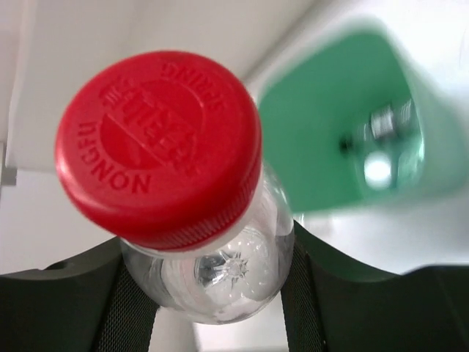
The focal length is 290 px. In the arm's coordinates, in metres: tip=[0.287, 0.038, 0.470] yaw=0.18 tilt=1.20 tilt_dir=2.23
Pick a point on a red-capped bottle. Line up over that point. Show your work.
Red-capped bottle: pixel (158, 144)
Spot straight below the gripper: (454, 210)
Gap right in the image: about 0.066 m (measured in the arm's xy plane; from this camera angle, the point appears left of the landing spot)
Gap up in the image: about 0.014 m
Image right, in the arm's axes = (cos(yaw), sin(yaw)) = (cos(0.18), sin(0.18)) = (0.984, 0.179)
Image up, in the arm's axes = (-sin(yaw), cos(yaw)) = (-0.179, 0.984)
Move = gap right * image right + gap up * image up = 0.066 * (0.984, 0.179) + 0.014 * (-0.179, 0.984) = (0.062, 0.026) m
New position = tip + move = (0.287, 0.038) + (0.062, 0.026) = (0.349, 0.064) m
Distance to move = sqrt(0.062^2 + 0.026^2) = 0.067 m
Lined up already (within 0.02 m)? 0.067 >= 0.02, so no
